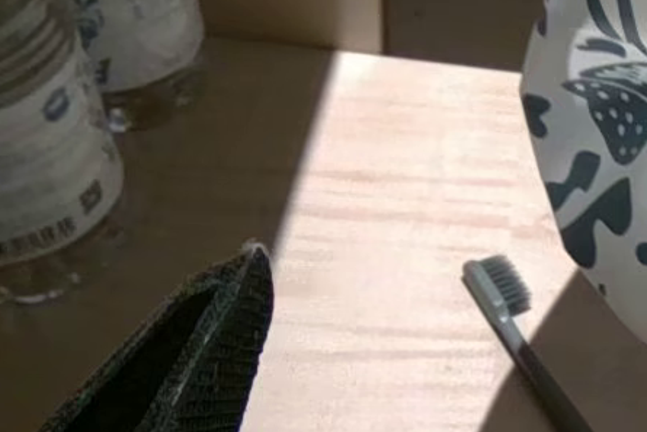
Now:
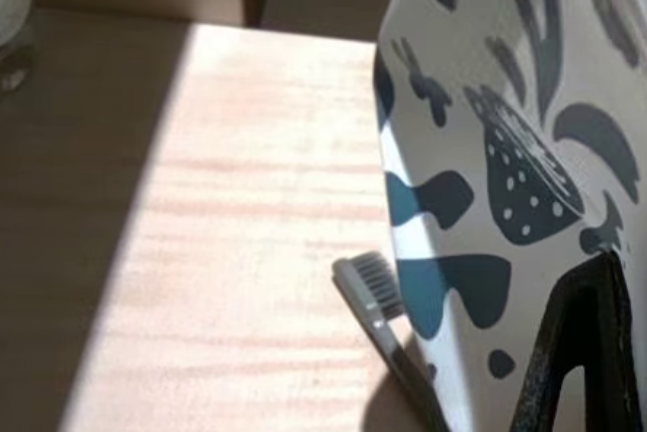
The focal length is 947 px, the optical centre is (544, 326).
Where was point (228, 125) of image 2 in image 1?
[369, 141]
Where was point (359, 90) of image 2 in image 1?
[484, 112]
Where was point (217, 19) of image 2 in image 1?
[358, 47]
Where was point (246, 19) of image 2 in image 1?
[382, 48]
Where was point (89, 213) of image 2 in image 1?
[249, 216]
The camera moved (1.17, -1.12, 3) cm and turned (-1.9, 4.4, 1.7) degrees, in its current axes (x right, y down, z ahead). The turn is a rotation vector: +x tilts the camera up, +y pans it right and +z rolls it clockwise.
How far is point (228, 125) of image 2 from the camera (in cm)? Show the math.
In image 1: (369, 141)
Lens distortion: small
With the camera's turn undone = (369, 141) rotated by (1.9, -4.4, -1.7) degrees = (285, 111)
Disparity in x = 285 - 228 = 57 px
Pixels from centre = 285 - 544 = -259 px
Depth = (focal length * move right - pixels from centre * move ahead) / disparity = (947 * 1.17 - (-259) * 3) / 57 = (1107.99 - (-777)) / 57 = 1884.99 / 57 = 33.1 cm
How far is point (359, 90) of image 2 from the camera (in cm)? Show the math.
In image 1: (484, 112)
Lens distortion: small
With the camera's turn undone = (484, 112) rotated by (1.9, -4.4, -1.7) degrees = (403, 80)
Disparity in x = 403 - 359 = 44 px
Pixels from centre = 403 - 544 = -141 px
Depth = (focal length * move right - pixels from centre * move ahead) / disparity = (947 * 1.17 - (-141) * 3) / 44 = (1107.99 - (-423)) / 44 = 1530.99 / 44 = 34.8 cm
